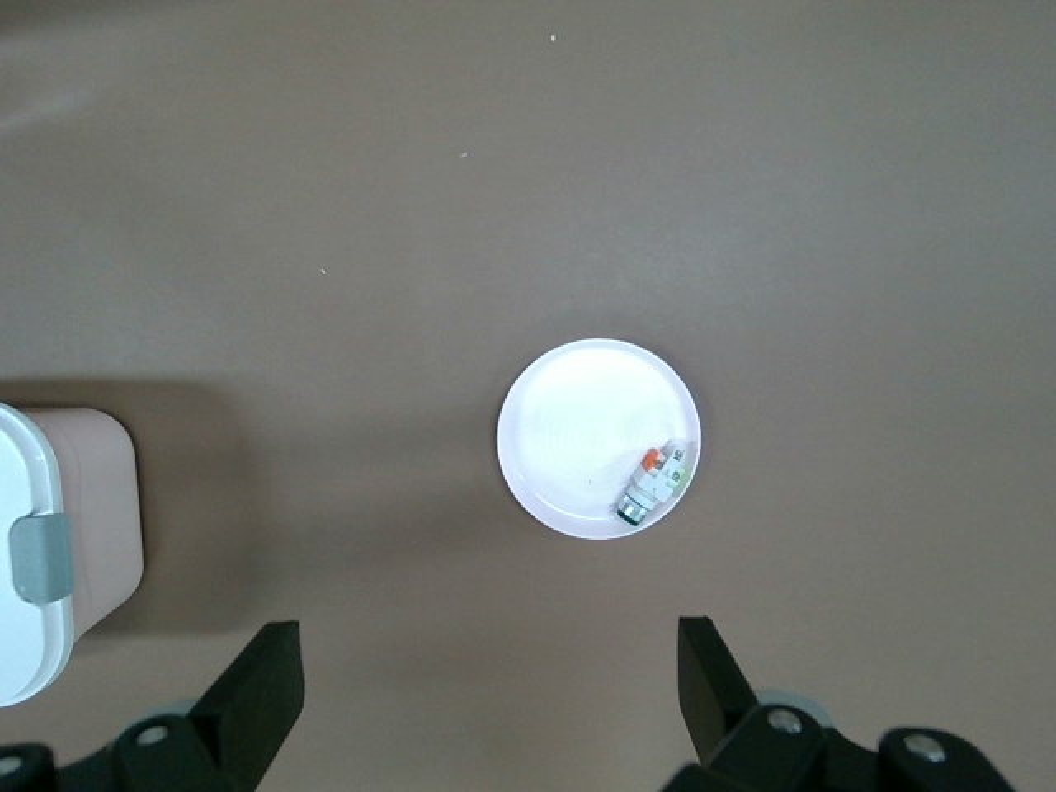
Query: The plate located at (599, 403) is how far from the camera?
(a) 0.388 m
(b) 0.254 m
(c) 0.905 m
(d) 0.593 m
Result: (d) 0.593 m
Query: Hey, how wide's the plate located at (599, 403)?
(a) 0.183 m
(b) 0.089 m
Result: (a) 0.183 m
